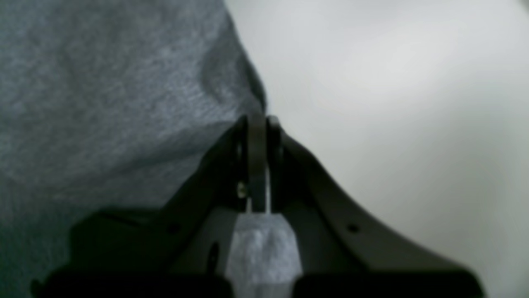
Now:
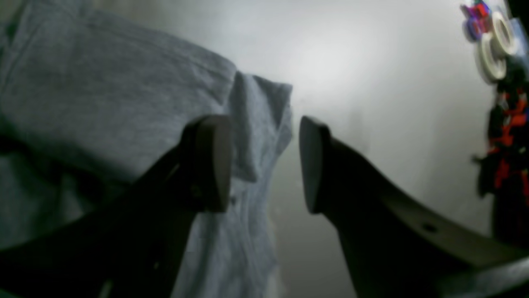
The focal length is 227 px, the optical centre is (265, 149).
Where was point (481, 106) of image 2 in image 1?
out of view
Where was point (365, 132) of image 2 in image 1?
out of view
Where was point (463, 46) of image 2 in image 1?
out of view
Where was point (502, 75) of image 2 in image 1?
out of view
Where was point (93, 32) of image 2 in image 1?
out of view
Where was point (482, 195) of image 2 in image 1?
out of view
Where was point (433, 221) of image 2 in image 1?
on the gripper
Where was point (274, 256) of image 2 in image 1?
out of view
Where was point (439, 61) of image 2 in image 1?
out of view
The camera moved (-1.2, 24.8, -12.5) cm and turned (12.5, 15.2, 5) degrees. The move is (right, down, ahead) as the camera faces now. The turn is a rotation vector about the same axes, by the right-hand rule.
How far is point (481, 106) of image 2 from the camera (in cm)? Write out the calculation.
In image 1: out of view, so can't triangulate
Estimated depth ≈ 53.1 cm
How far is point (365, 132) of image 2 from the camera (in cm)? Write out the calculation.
In image 1: out of view, so can't triangulate
Estimated depth ≈ 33.6 cm
